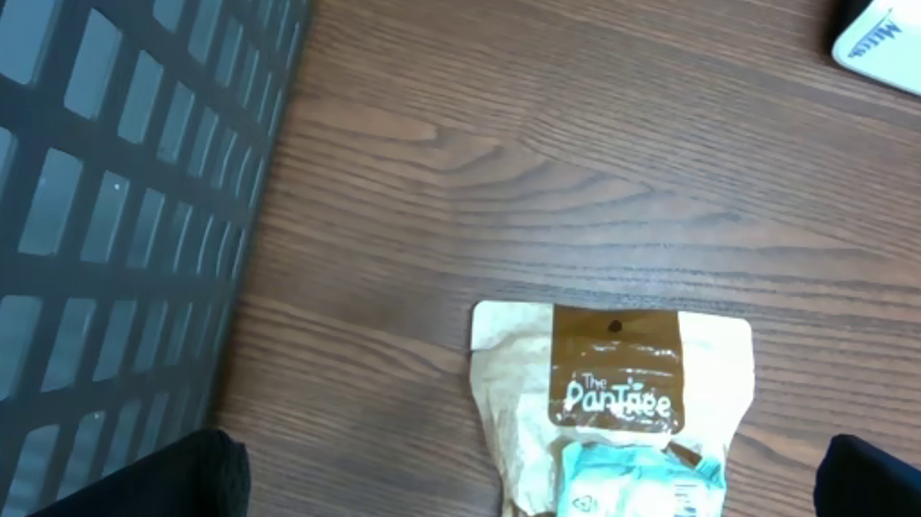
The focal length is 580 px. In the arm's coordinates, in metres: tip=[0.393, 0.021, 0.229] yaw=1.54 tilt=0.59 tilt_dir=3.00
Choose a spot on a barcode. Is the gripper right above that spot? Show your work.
Barcode: at (684, 489)
Going straight down, the gripper lands at: (487, 374)
Gap right in the picture: about 0.093 m
Gap up in the picture: about -0.050 m
Picture right, in the arm's axes = (cos(yaw), sin(yaw)) = (cos(1.54), sin(1.54)) = (0.031, 1.000)
Picture up, in the arm's axes = (-sin(yaw), cos(yaw)) = (-1.000, 0.031)
Move = gap right * picture right + gap up * picture up = 0.093 * (0.031, 1.000) + (-0.050) * (-1.000, 0.031) = (0.053, 0.091) m
Target = tip + move = (0.393, 0.021) + (0.053, 0.091) = (0.446, 0.112) m
Length of the move = sqrt(0.053^2 + 0.091^2) = 0.105 m
Lined up (within 0.02 m)? 0.105 >= 0.02, so no
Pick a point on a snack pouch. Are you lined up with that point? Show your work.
Snack pouch: at (612, 390)
Going straight down, the gripper lands at: (487, 374)
Gap right in the picture: about 0.063 m
Gap up in the picture: about -0.007 m
Picture right, in the arm's axes = (cos(yaw), sin(yaw)) = (cos(1.54), sin(1.54)) = (0.031, 1.000)
Picture up, in the arm's axes = (-sin(yaw), cos(yaw)) = (-1.000, 0.031)
Move = gap right * picture right + gap up * picture up = 0.063 * (0.031, 1.000) + (-0.007) * (-1.000, 0.031) = (0.009, 0.063) m
Target = tip + move = (0.393, 0.021) + (0.009, 0.063) = (0.402, 0.084) m
Length of the move = sqrt(0.009^2 + 0.063^2) = 0.064 m
Lined up (within 0.02 m)? 0.064 >= 0.02, so no
